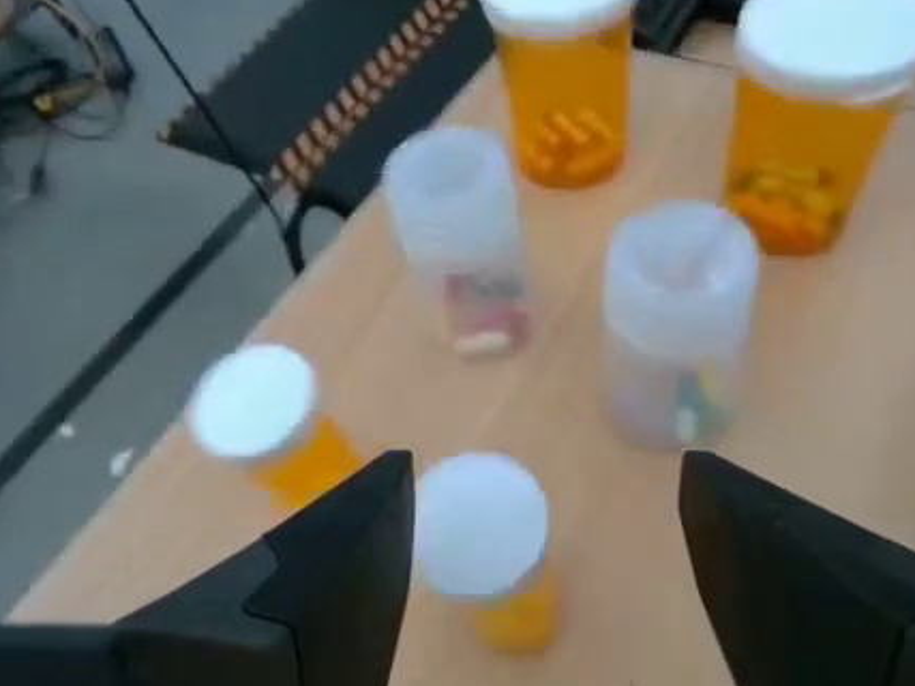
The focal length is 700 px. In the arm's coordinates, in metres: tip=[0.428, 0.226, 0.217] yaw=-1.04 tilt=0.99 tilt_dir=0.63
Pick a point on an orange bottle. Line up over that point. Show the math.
Orange bottle: pixel (487, 543)
Spot straight below the gripper: (549, 516)
Offset right in the image ≈ -0.011 m
Offset up in the image ≈ -0.004 m
Image right, in the arm's axes = (cos(yaw), sin(yaw)) = (cos(-1.04), sin(-1.04)) = (0.506, -0.862)
Image up, in the arm's axes = (-sin(yaw), cos(yaw)) = (0.862, 0.506)
Move = offset right × image right + offset up × image up = -0.011 × (0.506, -0.862) + (-0.004) × (0.862, 0.506) = (-0.009, 0.007) m
Target = tip + move = (0.428, 0.226) + (-0.009, 0.007) = (0.419, 0.233) m
Length of the move = √((-0.009)² + 0.007²) = 0.011 m
Lined up already (within 0.02 m)? 0.011 < 0.02, so yes
